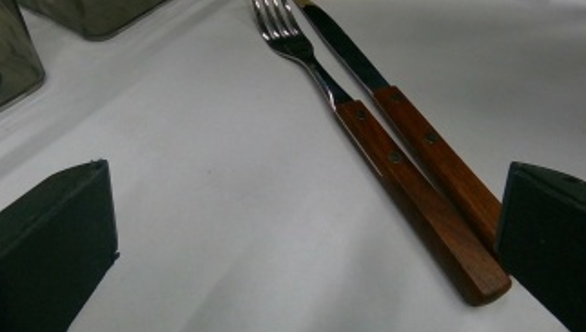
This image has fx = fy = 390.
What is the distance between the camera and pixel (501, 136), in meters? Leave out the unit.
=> 0.197
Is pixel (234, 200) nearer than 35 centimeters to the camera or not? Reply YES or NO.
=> YES
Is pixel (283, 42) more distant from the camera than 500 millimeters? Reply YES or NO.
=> NO
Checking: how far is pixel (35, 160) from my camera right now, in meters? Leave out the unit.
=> 0.150
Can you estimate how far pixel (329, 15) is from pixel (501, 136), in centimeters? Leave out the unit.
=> 11.9
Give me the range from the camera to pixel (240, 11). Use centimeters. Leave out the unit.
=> 23.4
